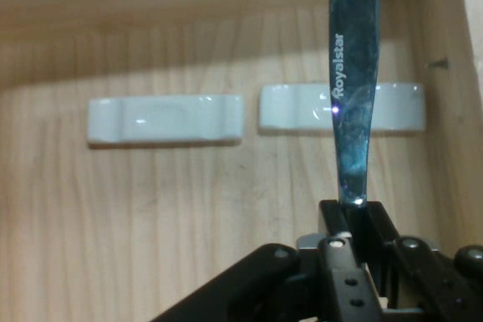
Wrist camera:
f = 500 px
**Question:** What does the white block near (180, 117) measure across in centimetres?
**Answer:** about 3.4 centimetres

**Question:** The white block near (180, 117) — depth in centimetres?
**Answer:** about 36.4 centimetres

